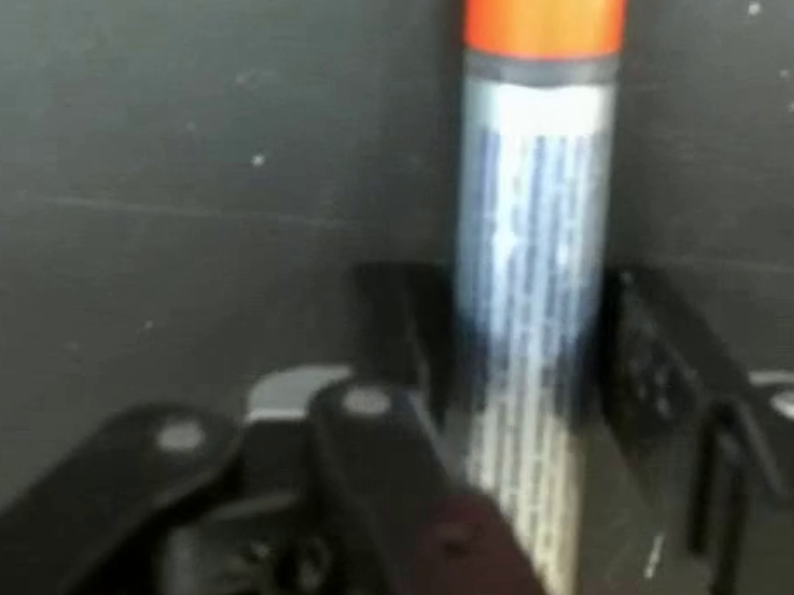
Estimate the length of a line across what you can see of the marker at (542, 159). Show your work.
True size ≈ 1.7 cm
Edge pixels: (462, 155), (607, 164)
Apparent size = √((607 - 462)² + (164 - 155)²) = 145 px
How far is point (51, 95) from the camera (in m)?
0.164
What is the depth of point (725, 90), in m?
0.160
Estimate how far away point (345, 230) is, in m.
0.168
